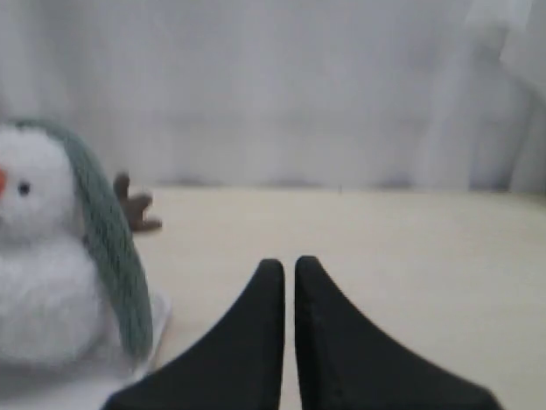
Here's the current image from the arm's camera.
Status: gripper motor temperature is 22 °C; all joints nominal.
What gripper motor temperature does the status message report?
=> 22 °C
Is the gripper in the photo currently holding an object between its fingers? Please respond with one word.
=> No
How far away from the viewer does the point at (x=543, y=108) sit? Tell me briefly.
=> About 70.3 cm from the camera.
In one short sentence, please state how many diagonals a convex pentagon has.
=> A convex pentagon has five diagonals.
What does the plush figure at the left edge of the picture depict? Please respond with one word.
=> Snowman
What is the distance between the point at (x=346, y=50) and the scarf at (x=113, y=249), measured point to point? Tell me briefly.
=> Around 47.9 cm, point to point.
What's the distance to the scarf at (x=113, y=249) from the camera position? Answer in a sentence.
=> The camera is 35.3 cm from the scarf at (x=113, y=249).
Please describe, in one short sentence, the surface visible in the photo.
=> The surface is a plain, light beige tabletop.
